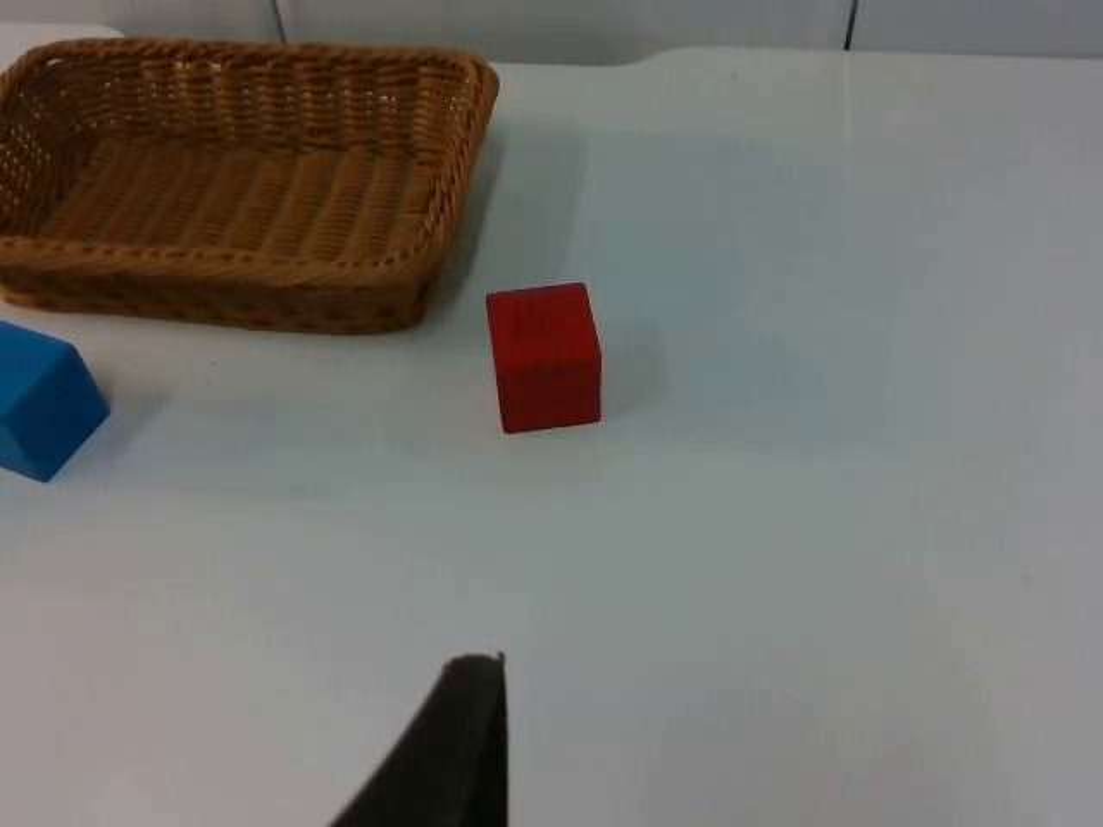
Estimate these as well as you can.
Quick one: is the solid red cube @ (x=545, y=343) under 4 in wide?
Yep.
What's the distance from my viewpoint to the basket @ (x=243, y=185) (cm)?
About 62.5 cm.
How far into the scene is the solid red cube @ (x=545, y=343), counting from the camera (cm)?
About 47.8 cm.
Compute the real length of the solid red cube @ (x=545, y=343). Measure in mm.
About 67 mm.
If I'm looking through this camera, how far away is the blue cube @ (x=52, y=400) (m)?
About 0.488 m.
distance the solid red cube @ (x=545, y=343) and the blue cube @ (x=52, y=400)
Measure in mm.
About 228 mm.
